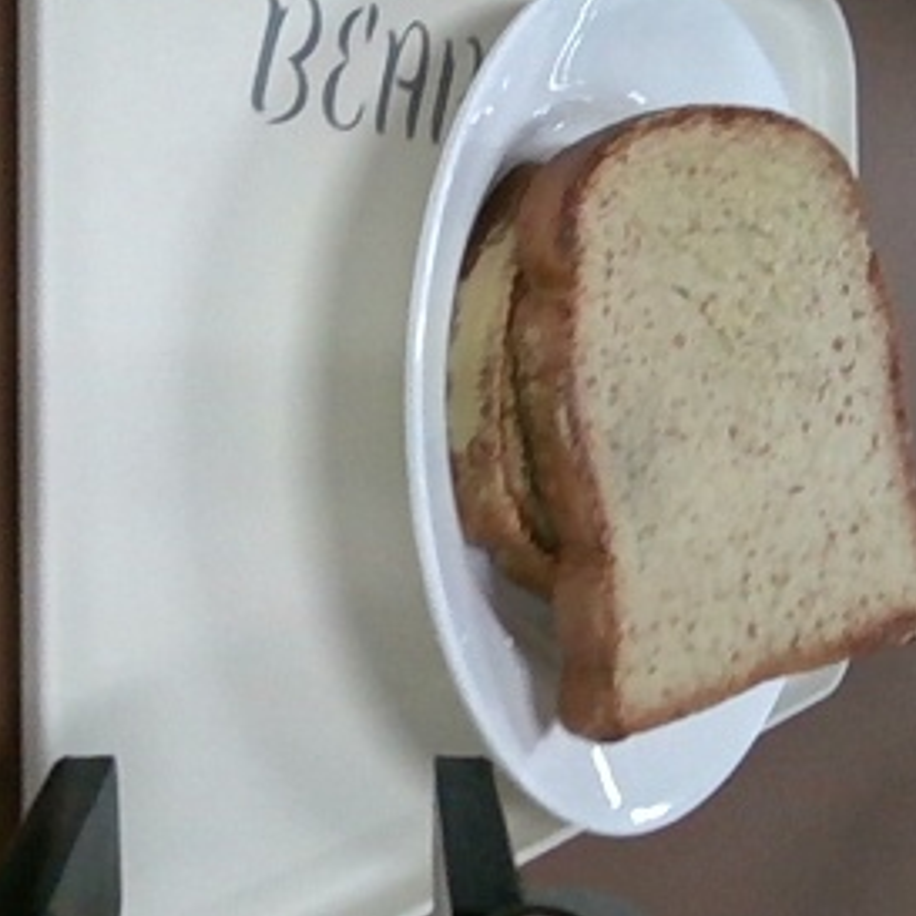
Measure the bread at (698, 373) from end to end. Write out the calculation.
Real size ≈ 13.6 cm
Opposite edges: (650, 115), (755, 679)
Apparent size = √((755 - 650)² + (679 - 115)²) = 574 px
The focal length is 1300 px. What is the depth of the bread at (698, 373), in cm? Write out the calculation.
Depth = focal length · real size / apparent size = 1300 · 13.6 / 574 = 30.8 cm
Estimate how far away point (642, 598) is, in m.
0.295
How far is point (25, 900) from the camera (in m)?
0.125
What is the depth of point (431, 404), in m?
0.267
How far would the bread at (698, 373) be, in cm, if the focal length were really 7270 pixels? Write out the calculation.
Depth = focal length · real size / apparent size = 7270 · 13.6 / 574 = 172.3 cm
